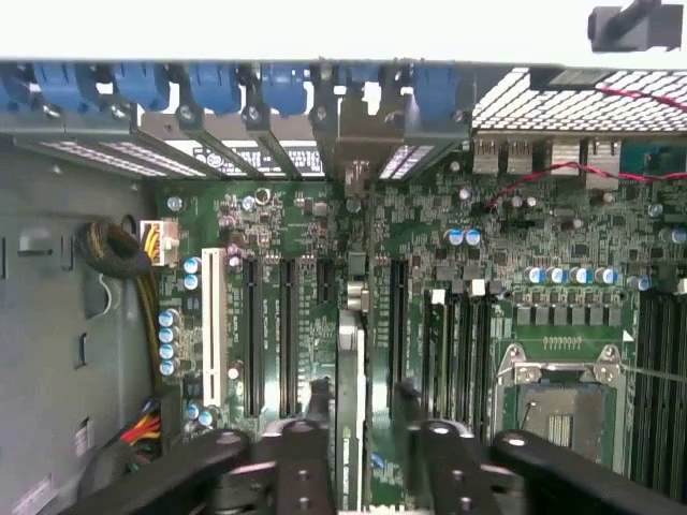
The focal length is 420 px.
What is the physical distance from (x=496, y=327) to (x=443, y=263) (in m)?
0.048

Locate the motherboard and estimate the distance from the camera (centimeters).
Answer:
(538, 246), 23.7 centimeters

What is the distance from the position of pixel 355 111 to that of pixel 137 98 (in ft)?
0.205

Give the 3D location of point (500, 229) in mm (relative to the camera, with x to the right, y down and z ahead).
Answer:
(89, -19, 236)

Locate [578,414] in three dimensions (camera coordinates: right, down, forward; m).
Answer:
(0.136, 0.088, 0.241)

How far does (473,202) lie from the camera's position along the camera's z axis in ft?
0.772

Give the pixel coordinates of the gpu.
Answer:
(349, 354)

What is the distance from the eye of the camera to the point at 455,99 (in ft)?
0.400

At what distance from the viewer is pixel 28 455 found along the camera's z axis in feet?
0.498

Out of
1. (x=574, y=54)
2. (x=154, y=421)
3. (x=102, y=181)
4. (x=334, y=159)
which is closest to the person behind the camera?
(x=574, y=54)

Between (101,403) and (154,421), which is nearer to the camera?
(101,403)

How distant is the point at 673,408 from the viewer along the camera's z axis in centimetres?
24.2

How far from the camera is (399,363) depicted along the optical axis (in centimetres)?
24.0

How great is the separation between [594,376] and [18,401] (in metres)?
0.274

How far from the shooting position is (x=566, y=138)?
0.205 m

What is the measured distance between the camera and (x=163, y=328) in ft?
0.767

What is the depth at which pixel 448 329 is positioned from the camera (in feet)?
0.782

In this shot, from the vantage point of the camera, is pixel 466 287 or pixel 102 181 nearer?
pixel 102 181

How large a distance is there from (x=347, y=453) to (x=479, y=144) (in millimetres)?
181
